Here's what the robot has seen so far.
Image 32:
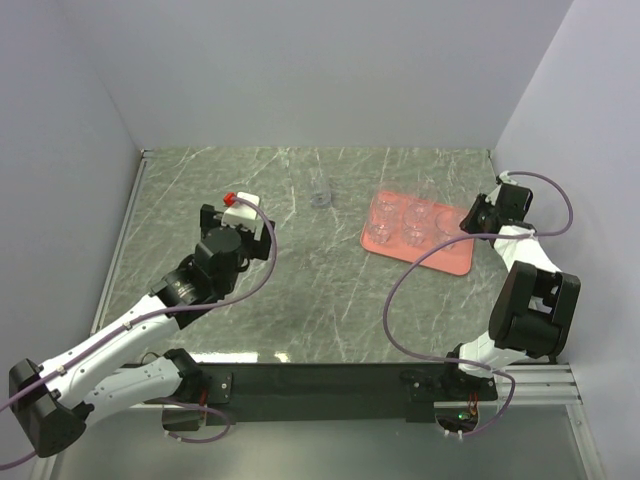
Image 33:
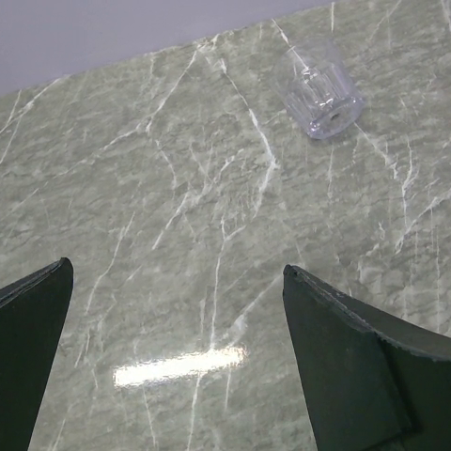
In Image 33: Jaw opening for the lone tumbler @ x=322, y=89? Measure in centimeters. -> roughly 7.6 centimeters
